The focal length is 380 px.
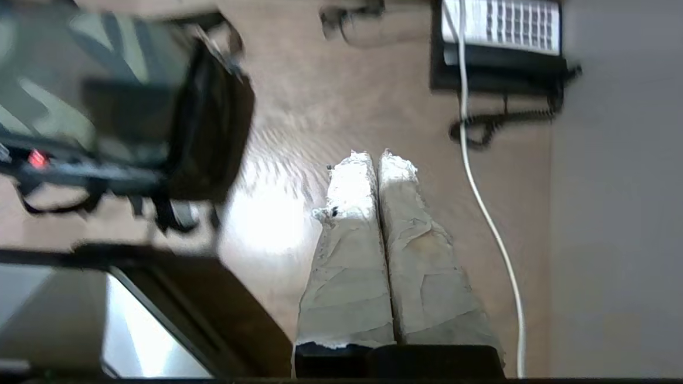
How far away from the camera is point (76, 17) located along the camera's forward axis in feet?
1.512

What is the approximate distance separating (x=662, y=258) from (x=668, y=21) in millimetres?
267

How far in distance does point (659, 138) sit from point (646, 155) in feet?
0.080

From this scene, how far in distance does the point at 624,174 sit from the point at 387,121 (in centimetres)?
34.3

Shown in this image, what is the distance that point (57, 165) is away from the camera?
0.495 meters

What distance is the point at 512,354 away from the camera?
0.638m

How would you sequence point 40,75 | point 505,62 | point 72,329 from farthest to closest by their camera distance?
point 505,62
point 40,75
point 72,329

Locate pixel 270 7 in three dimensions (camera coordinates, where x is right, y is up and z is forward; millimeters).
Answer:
(-124, 322, 657)

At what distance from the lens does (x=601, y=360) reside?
514 millimetres

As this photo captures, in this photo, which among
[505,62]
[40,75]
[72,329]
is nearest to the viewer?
[72,329]

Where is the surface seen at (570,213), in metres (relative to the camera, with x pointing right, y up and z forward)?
(0.358, -0.034, 0.591)

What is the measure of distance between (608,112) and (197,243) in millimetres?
641

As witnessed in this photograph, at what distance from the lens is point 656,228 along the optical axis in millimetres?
427

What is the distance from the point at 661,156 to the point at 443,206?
29.2cm

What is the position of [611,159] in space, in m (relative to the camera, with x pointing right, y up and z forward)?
(0.362, 0.043, 0.505)

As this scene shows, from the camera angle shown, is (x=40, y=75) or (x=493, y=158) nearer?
(x=40, y=75)

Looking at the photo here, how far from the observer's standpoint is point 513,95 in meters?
0.633

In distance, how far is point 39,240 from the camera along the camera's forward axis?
0.624m

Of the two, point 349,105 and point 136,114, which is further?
point 349,105

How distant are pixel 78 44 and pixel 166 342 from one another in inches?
14.67

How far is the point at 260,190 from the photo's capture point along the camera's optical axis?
634 millimetres

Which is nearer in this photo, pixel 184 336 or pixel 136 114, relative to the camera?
pixel 184 336

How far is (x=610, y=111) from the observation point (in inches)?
20.13
